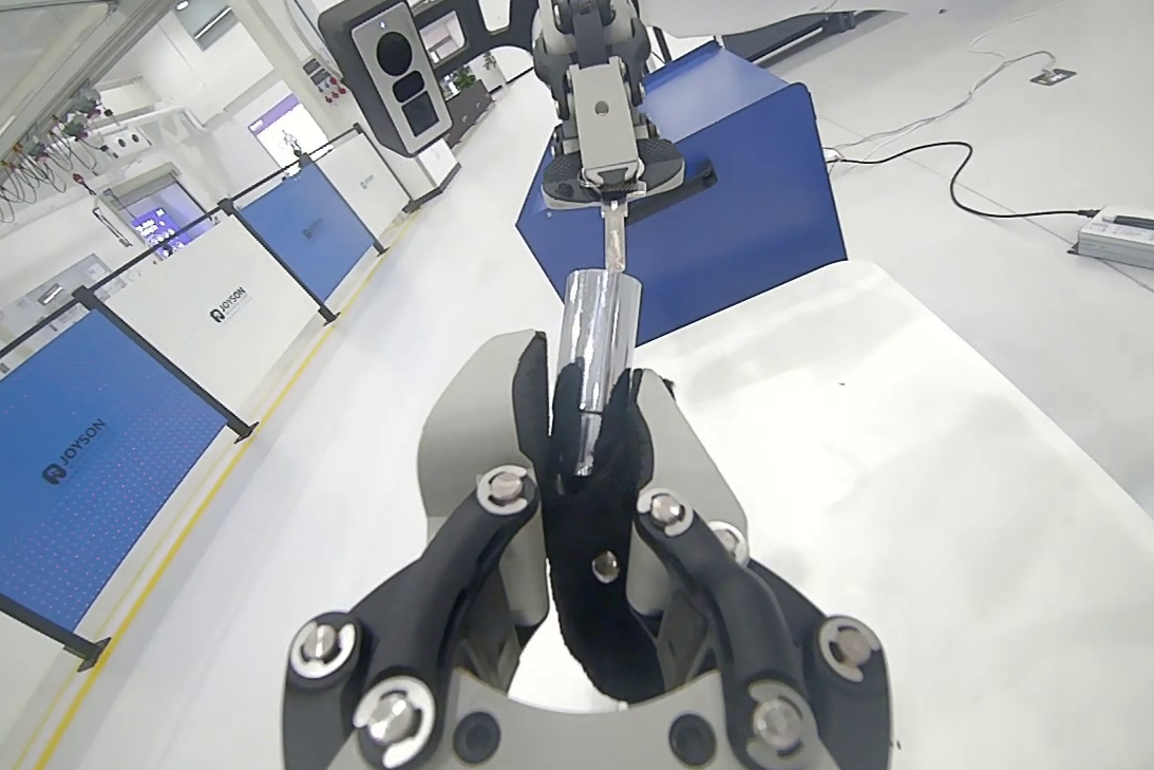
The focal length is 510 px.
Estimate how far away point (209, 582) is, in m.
2.050
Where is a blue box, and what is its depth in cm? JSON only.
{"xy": [768, 224], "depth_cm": 67.8}
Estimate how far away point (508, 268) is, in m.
3.108
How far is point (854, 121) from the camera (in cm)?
237.3
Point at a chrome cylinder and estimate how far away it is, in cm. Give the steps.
Pixel: (599, 298)
Endpoints: (586, 474), (605, 269)
Apparent span = √((605 - 586)² + (474 - 269)²) = 206 px
Real span ≈ 5.0 cm
Depth = focal length · real span / apparent span = 510 · 5.0 / 206 = 12.4 cm
